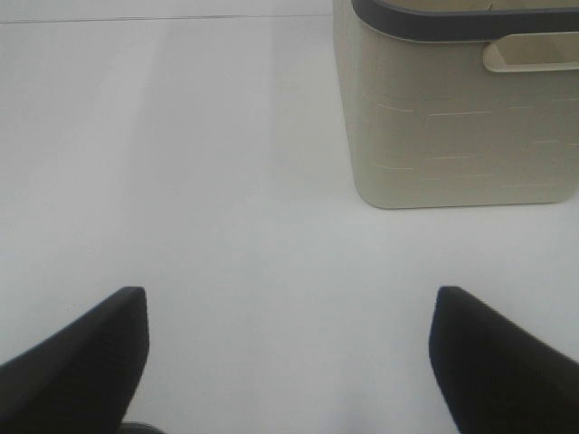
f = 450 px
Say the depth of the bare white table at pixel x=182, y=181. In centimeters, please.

50.3 centimeters

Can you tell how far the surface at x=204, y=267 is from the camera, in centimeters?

43.3 centimeters

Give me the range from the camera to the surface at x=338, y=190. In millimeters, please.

496 millimeters

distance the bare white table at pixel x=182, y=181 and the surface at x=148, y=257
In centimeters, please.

10.0 centimeters

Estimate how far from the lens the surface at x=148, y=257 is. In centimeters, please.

44.1 centimeters

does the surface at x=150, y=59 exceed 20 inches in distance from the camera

Yes

